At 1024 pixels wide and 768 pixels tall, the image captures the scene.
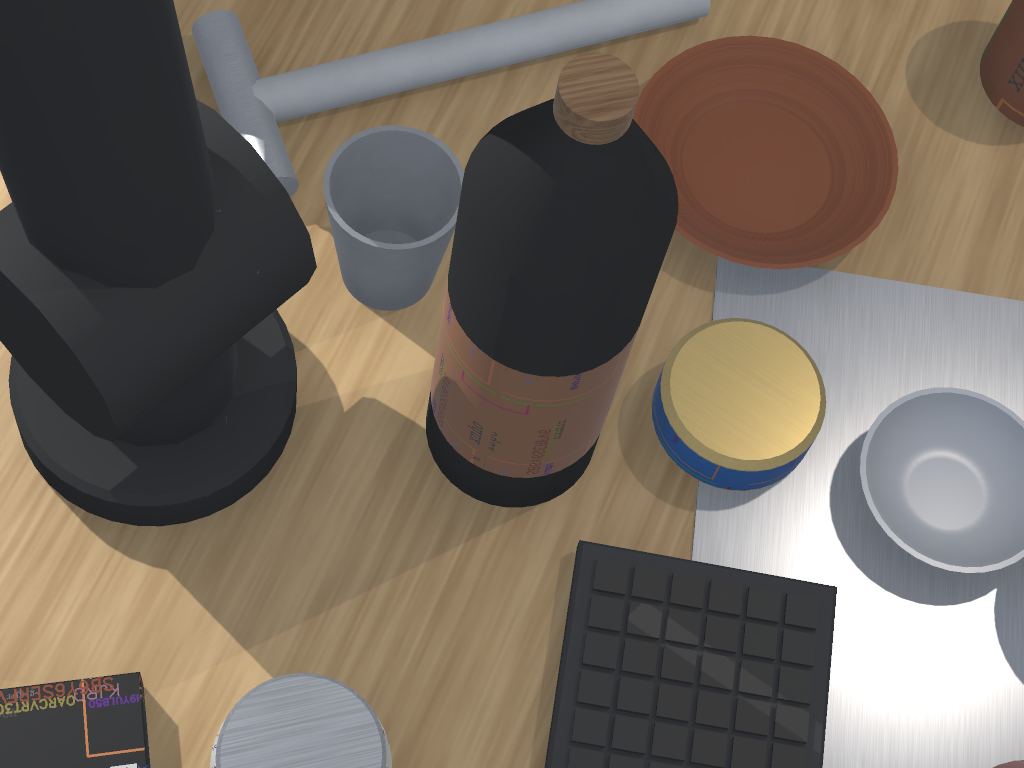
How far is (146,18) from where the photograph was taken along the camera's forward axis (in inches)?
26.37

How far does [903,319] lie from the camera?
1.022m

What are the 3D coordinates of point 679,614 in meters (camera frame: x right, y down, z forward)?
(0.081, 0.112, 0.920)

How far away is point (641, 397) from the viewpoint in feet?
3.242

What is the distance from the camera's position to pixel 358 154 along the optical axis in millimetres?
947

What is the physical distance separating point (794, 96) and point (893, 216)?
8.8 cm

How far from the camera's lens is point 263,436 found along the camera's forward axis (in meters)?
0.919

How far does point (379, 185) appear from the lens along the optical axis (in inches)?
38.45

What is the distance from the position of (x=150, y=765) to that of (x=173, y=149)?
0.310 m

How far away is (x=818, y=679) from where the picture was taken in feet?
3.006

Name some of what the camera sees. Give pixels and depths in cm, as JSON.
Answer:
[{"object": "bottle", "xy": [547, 286], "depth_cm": 74.4}, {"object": "cup", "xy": [392, 207], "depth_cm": 99.4}]

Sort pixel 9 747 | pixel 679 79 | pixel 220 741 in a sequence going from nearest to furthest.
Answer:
pixel 220 741, pixel 9 747, pixel 679 79

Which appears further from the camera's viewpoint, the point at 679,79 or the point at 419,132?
the point at 679,79

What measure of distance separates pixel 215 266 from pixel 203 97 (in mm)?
269

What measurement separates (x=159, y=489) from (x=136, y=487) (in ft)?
0.036

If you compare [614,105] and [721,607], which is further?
[721,607]

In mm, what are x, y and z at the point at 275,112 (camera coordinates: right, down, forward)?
(-127, -145, 1017)

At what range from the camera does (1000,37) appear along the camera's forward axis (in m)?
1.059
